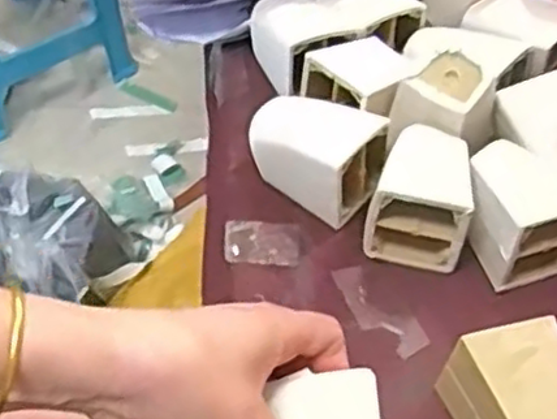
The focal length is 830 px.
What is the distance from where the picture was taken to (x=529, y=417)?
39.4 centimetres

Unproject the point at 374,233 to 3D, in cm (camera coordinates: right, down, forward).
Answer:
(5.8, 1.5, 50.2)

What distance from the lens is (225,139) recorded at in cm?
57.0

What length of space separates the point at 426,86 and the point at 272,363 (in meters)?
0.237

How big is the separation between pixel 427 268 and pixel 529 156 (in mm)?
93

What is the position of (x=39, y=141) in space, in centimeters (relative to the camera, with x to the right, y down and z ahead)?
(-42.7, -12.2, 148.4)

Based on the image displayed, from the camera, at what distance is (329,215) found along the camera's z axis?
1.704 ft

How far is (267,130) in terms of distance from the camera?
53.5cm

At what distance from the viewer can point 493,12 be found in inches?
24.04

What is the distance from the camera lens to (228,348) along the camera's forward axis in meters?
0.340

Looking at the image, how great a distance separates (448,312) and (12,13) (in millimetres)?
1513

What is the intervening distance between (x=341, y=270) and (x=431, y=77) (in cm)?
13.6

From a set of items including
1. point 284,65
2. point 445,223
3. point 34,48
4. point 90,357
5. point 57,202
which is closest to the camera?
point 90,357

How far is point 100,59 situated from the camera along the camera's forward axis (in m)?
1.694

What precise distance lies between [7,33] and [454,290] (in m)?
1.496

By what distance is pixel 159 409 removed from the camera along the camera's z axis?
33.3cm

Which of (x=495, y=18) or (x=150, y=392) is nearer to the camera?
(x=150, y=392)

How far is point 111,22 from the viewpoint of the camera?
1579mm

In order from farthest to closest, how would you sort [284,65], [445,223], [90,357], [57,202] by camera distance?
[57,202] → [284,65] → [445,223] → [90,357]

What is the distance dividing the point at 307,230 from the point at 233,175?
0.066 metres

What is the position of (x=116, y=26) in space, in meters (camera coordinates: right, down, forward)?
(-0.312, -0.352, 1.597)

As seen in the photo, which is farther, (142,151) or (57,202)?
(142,151)
